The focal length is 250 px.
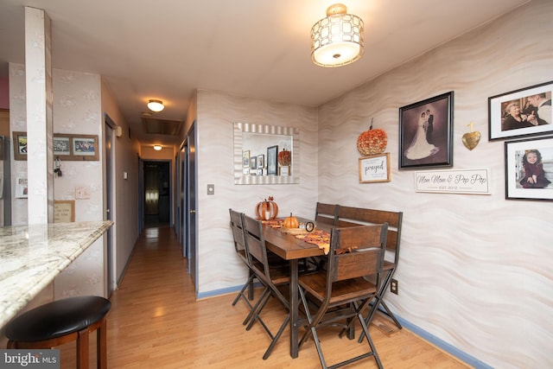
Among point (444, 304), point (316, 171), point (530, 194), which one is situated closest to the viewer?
point (530, 194)

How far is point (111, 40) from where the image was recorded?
72.4 inches

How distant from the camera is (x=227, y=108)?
2922mm

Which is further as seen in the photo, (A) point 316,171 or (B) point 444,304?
(A) point 316,171

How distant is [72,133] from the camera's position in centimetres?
235

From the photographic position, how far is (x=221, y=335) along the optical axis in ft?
6.82

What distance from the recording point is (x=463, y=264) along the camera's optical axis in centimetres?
178

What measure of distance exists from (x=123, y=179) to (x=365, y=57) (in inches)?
136

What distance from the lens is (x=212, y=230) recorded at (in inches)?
112

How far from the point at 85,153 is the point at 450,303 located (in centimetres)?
333

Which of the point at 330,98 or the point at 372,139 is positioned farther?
the point at 330,98

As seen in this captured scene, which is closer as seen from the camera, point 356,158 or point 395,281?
point 395,281

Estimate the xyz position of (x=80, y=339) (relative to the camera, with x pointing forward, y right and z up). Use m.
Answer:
(1.13, -0.87, -0.69)

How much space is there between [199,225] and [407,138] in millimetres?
2244

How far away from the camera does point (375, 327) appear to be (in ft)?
7.24

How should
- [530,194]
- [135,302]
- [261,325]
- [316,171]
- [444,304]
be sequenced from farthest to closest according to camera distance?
[316,171]
[135,302]
[261,325]
[444,304]
[530,194]

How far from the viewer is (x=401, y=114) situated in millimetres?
2236

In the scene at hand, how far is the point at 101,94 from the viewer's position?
245cm

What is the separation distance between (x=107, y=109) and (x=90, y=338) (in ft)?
7.11

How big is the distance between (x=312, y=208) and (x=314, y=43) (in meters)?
2.24

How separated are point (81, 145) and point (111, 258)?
133 centimetres

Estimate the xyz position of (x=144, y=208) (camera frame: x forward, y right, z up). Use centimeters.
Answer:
(757, -395, -72)

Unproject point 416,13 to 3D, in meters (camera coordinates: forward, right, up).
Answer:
(1.56, 0.86, 1.05)
